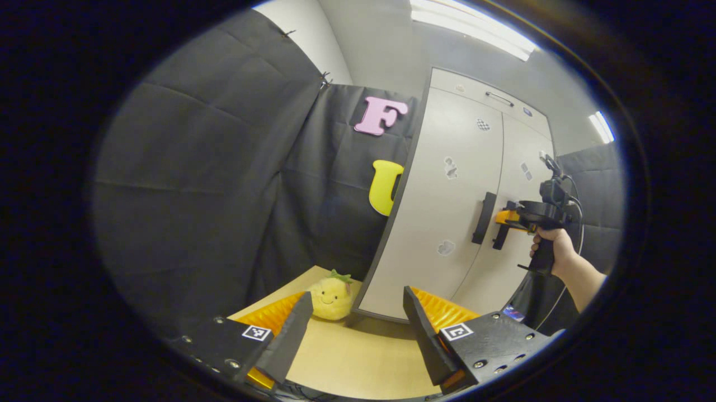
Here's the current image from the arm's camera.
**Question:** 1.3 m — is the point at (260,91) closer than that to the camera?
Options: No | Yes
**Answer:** Yes

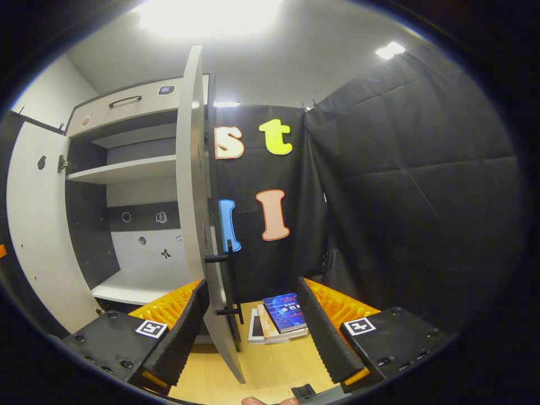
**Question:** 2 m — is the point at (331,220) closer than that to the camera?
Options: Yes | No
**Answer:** Yes

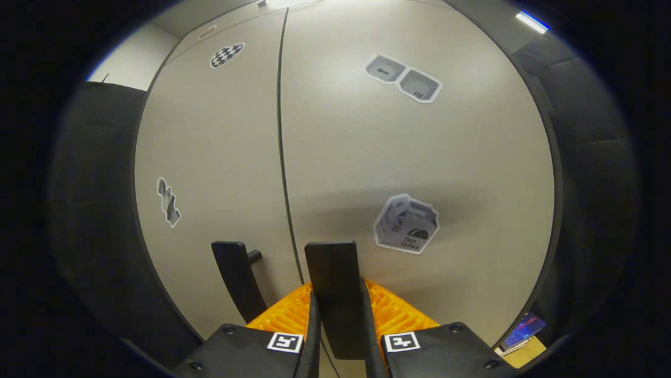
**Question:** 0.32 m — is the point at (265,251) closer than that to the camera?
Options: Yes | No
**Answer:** Yes

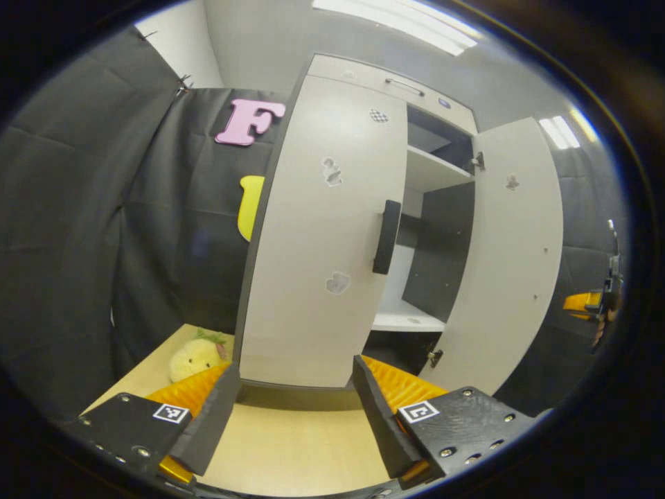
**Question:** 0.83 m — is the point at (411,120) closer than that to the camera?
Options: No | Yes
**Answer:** Yes

